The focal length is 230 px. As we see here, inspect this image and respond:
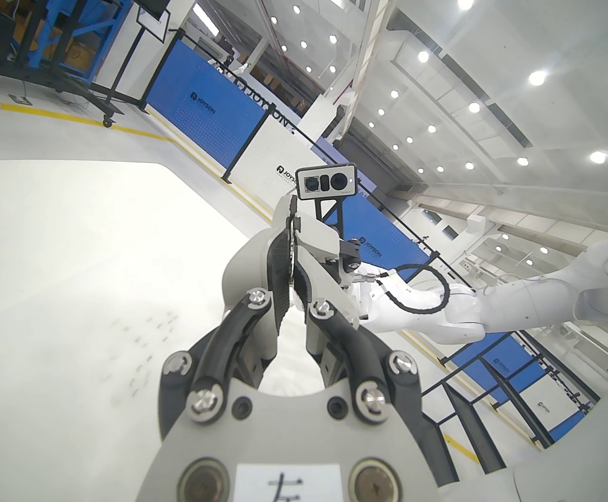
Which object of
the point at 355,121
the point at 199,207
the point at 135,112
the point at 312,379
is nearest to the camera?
the point at 312,379

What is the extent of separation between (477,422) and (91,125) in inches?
155.06

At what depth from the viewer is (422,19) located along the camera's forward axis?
9.540ft

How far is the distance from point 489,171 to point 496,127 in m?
1.22

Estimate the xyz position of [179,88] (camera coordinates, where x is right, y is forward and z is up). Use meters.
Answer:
(-1.542, 2.894, 2.157)

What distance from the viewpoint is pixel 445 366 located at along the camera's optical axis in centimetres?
376.5

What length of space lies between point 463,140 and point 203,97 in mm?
5100

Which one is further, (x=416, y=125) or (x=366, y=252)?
(x=416, y=125)

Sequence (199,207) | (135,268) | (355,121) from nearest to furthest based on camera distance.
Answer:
(135,268) → (199,207) → (355,121)

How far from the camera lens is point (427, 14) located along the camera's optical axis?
9.114ft

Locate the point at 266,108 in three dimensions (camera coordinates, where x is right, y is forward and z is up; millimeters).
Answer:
(-400, 3105, 1983)

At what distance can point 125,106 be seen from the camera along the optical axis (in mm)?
2625

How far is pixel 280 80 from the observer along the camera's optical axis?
6.10m

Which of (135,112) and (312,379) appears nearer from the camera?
(312,379)

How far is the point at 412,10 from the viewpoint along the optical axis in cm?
287.2

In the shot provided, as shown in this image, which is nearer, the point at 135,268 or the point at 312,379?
the point at 135,268

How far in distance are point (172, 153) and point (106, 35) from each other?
124.6 cm

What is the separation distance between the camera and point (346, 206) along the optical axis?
313.7 cm

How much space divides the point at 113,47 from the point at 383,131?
238.55 inches

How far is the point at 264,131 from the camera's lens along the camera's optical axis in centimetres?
298.1

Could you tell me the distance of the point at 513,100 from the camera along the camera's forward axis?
3005mm

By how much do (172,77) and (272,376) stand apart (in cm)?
387.2

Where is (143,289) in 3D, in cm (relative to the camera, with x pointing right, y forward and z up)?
(-20.1, 29.3, -5.0)
